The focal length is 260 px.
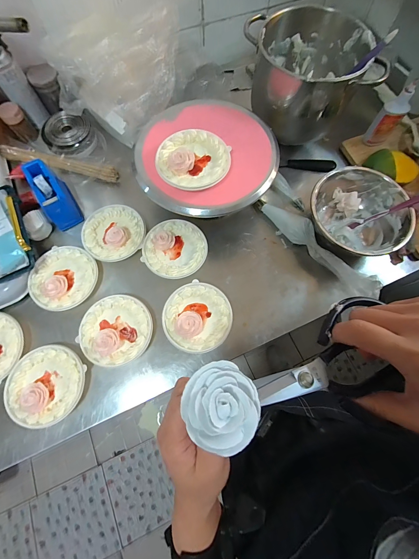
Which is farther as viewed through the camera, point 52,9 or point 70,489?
point 70,489

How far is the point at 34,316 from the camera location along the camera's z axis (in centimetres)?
55.6

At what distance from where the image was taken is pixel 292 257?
0.595 metres

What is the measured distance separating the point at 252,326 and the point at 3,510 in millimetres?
1314

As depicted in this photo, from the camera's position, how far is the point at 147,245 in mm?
573

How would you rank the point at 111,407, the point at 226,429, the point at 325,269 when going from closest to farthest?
the point at 226,429 < the point at 111,407 < the point at 325,269

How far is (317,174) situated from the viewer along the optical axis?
0.657m

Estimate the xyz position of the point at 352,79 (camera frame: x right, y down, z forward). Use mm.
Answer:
(266, -373, 467)

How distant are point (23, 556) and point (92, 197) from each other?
1353mm

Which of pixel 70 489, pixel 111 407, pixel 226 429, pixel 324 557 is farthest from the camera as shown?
pixel 70 489

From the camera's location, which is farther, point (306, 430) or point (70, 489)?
point (70, 489)

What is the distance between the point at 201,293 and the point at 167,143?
29.7 centimetres

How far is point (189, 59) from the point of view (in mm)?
593

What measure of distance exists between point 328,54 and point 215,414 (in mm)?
792

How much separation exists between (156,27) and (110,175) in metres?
0.299

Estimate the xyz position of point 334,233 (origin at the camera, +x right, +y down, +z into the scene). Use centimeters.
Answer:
(28.8, -10.7, 59.1)

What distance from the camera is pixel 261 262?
1.908 ft

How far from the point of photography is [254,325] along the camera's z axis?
0.539 meters

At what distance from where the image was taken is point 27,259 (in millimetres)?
528

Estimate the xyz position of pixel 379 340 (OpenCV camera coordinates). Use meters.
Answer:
(0.123, 0.043, 0.186)

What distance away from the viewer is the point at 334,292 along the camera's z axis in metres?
0.553

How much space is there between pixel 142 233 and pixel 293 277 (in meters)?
0.345

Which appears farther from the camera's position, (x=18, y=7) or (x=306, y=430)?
(x=18, y=7)
